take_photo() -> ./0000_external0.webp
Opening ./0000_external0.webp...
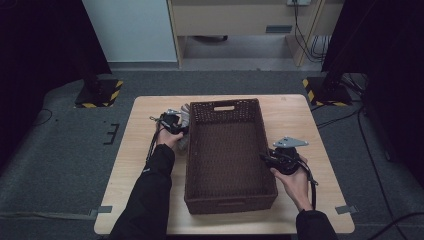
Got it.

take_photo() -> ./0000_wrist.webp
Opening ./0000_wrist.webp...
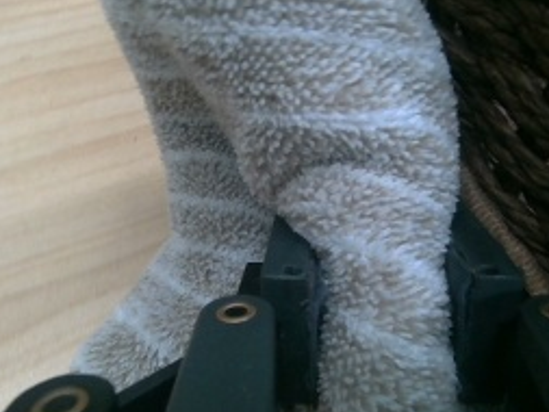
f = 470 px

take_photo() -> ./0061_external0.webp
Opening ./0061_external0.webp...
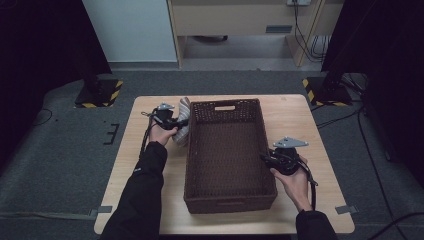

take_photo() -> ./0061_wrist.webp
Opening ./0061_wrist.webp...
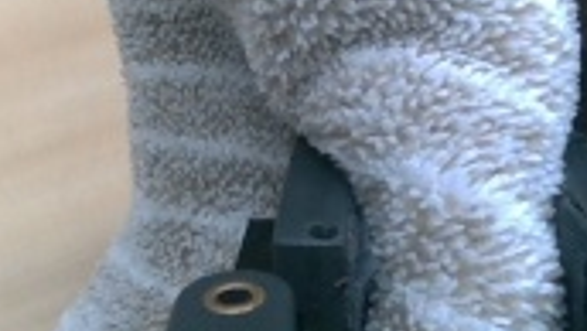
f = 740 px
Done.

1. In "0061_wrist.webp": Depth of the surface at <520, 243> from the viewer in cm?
8.2
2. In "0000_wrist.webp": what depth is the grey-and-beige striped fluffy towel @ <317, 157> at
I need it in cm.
8.9
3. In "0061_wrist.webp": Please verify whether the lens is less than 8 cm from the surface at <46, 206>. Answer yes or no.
no
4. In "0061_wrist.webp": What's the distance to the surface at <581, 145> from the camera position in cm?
9.7
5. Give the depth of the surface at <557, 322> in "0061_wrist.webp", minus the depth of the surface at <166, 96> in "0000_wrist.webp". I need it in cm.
-3.1
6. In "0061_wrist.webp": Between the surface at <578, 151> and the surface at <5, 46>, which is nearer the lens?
surface at <578, 151>
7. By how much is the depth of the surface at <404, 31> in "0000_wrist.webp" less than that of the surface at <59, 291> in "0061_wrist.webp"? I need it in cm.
9.2
